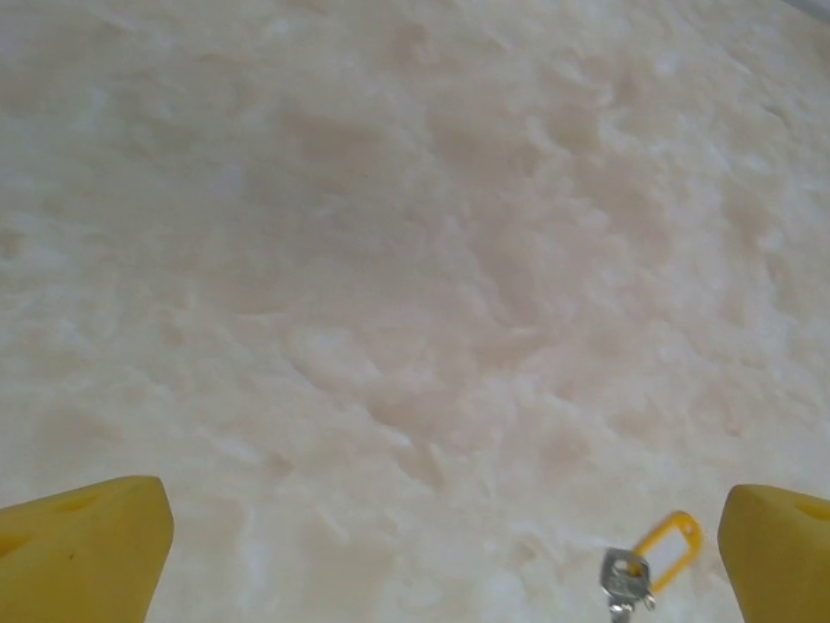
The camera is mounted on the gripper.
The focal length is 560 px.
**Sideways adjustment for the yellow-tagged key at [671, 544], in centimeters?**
11.7 cm right

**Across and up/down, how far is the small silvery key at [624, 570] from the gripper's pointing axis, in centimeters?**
8.9 cm right, 16.6 cm down

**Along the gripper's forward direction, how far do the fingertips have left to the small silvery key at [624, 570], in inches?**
4.7 in

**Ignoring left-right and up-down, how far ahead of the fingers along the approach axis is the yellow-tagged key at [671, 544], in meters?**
0.134 m

